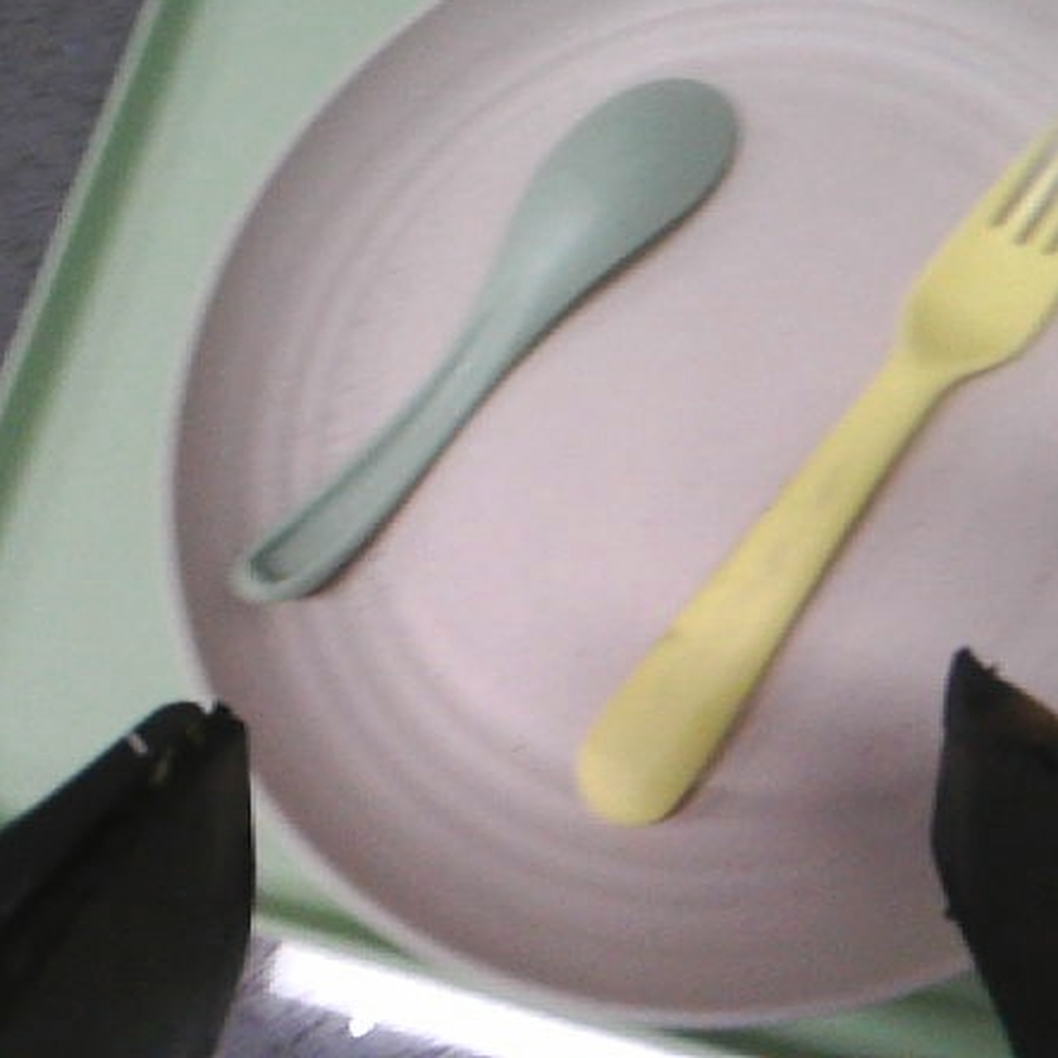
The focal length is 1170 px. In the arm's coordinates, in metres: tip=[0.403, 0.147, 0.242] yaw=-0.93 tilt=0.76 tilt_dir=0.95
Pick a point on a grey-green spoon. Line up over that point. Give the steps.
Grey-green spoon: pixel (650, 151)
Where the gripper would land: (765, 831)
Gap right in the image ≈ -0.011 m
Gap up in the image ≈ 0.141 m
Image right, in the arm's axes = (cos(yaw), sin(yaw)) = (cos(-0.93), sin(-0.93)) = (0.598, -0.802)
Image up, in the arm's axes = (-sin(yaw), cos(yaw)) = (0.802, 0.598)
Move = gap right × image right + gap up × image up = -0.011 × (0.598, -0.802) + 0.141 × (0.802, 0.598) = (0.107, 0.093) m
New position = tip + move = (0.403, 0.147) + (0.107, 0.093) = (0.510, 0.240) m
Length of the move = √(0.107² + 0.093²) = 0.142 m
Lined up to begin with (within 0.02 m)? 0.142 ≥ 0.02, so no
